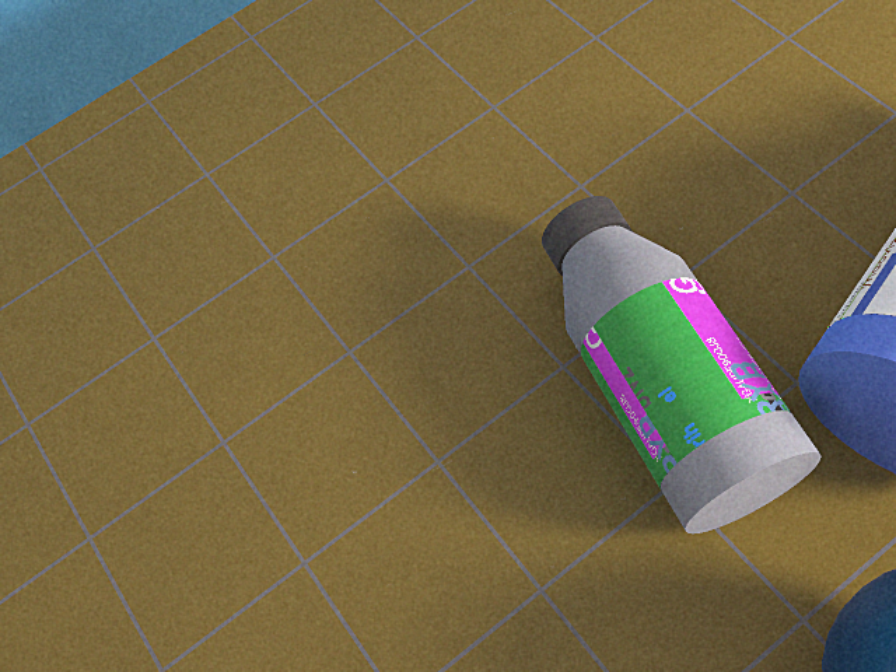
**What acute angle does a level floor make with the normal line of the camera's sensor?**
About 61 deg

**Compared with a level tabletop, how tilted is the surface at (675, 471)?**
About 59 deg

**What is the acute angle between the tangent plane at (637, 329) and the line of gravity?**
About 68 deg

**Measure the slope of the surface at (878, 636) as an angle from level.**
About 50 deg

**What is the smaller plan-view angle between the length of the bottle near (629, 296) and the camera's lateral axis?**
About 66 deg

